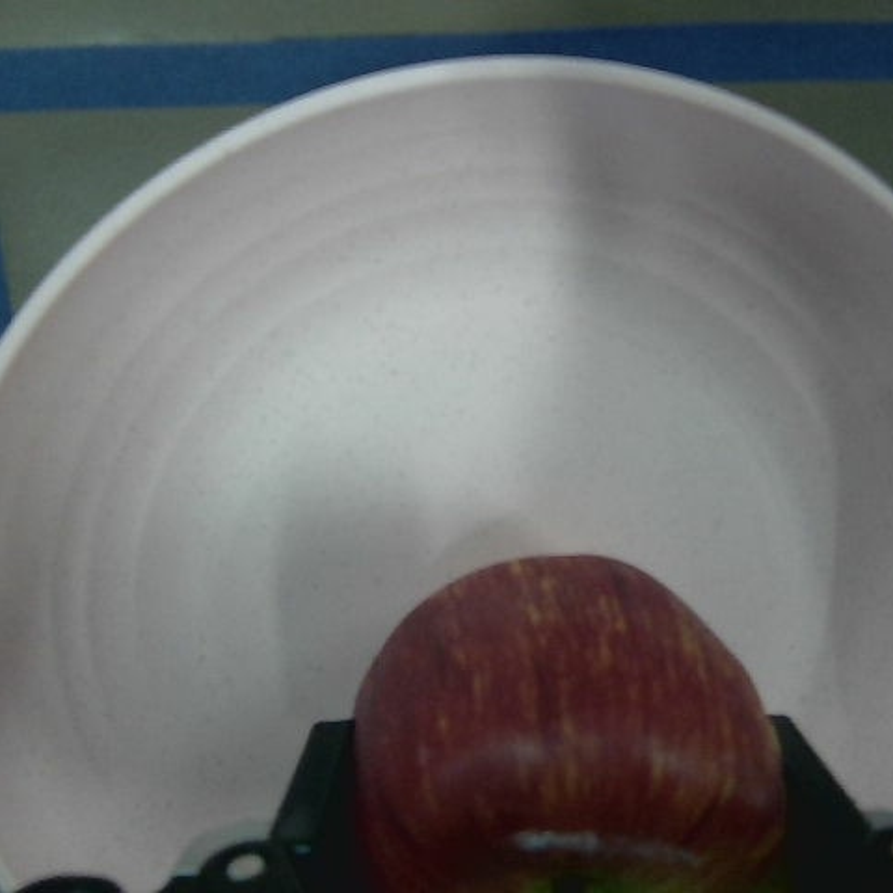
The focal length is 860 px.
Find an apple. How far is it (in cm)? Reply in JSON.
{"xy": [562, 735], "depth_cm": 11.1}
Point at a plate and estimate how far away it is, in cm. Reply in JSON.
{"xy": [451, 317], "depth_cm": 15.7}
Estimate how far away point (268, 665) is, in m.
0.17
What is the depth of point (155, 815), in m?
0.17
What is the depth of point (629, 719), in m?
0.11
